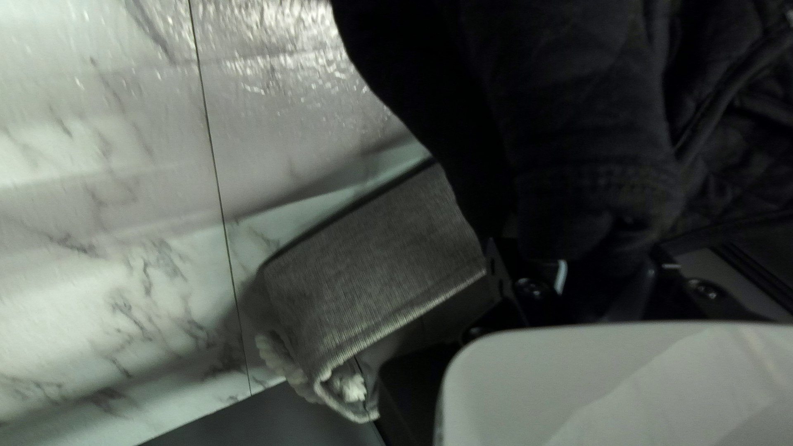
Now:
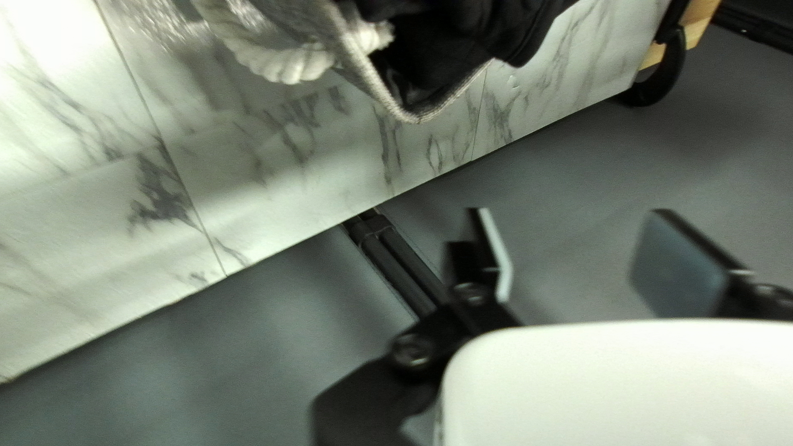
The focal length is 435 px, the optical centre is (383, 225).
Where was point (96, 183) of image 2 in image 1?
[194, 361]
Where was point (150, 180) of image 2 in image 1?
[226, 355]
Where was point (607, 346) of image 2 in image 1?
on the gripper
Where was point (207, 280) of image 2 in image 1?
[238, 400]
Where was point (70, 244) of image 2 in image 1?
[165, 392]
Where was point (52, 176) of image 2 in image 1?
[172, 362]
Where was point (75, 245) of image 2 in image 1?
[168, 392]
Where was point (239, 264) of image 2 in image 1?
[263, 389]
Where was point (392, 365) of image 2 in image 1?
on the gripper
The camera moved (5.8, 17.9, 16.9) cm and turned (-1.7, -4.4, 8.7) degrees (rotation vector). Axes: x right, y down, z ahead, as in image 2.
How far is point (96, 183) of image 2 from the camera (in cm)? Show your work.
In image 1: (194, 361)
Lens distortion: small
Corrected for the turn = (194, 361) rotated by (1.7, 4.4, -8.7) degrees = (255, 367)
Disparity in y = 367 - 183 = 184 px
Pixels from centre = 367 - 225 = 142 px
Depth = (focal length * move down - pixels from centre * move ahead) / disparity = (435 * 17.9 - 142 * 16.9) / 184 = (7786.5 - 2399.8) / 184 = 5386.7 / 184 = 29.3 cm
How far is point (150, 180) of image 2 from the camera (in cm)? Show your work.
In image 1: (226, 355)
Lens distortion: small
Corrected for the turn = (226, 355) rotated by (1.7, 4.4, -8.7) degrees = (284, 357)
Disparity in y = 357 - 180 = 177 px
Pixels from centre = 357 - 225 = 132 px
Depth = (focal length * move down - pixels from centre * move ahead) / disparity = (435 * 17.9 - 132 * 16.9) / 177 = (7786.5 - 2230.8) / 177 = 5555.7 / 177 = 31.4 cm
